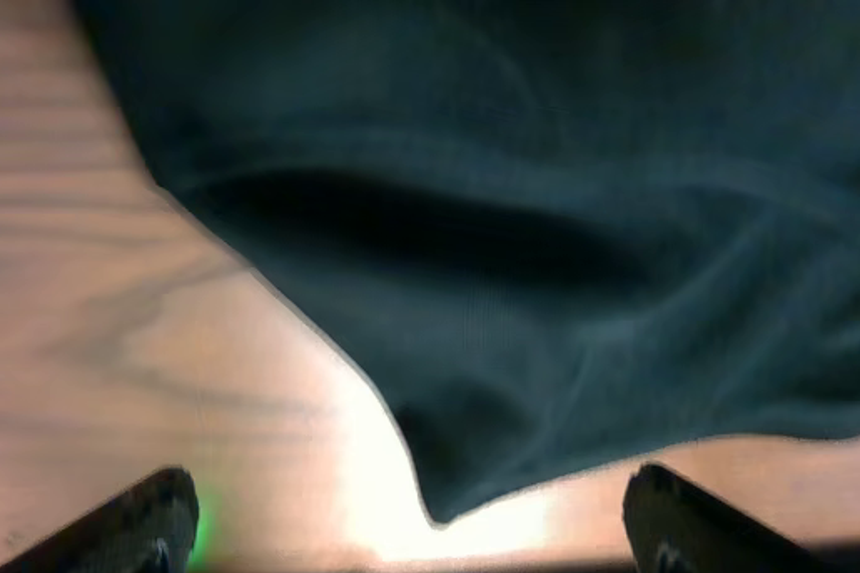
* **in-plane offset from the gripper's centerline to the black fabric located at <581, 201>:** right 3.9 centimeters; up 3.8 centimeters
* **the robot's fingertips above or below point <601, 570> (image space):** above
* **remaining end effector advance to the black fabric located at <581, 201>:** 5.0 centimeters
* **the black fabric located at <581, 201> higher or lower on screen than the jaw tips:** higher
